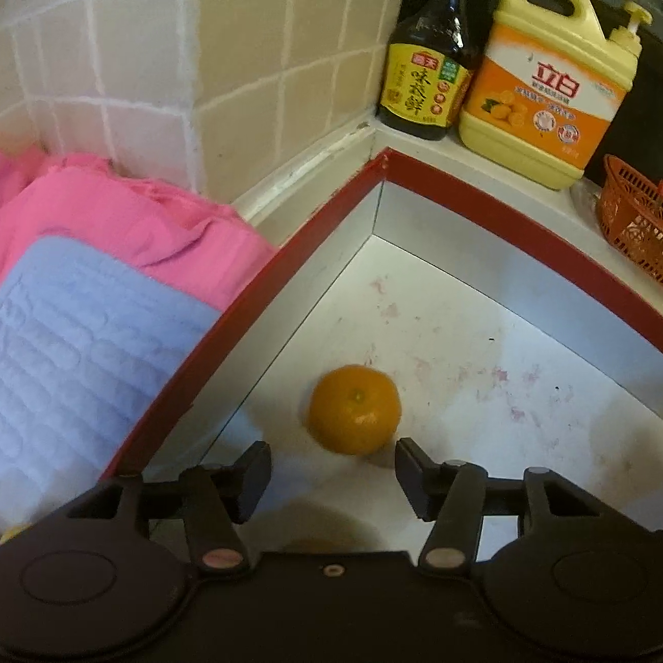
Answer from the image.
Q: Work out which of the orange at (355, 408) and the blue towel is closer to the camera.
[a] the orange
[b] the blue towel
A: a
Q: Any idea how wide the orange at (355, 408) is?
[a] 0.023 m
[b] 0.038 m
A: b
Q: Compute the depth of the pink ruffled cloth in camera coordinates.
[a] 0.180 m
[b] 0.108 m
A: a
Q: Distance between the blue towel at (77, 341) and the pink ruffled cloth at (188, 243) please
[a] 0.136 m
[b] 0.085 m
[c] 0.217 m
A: b
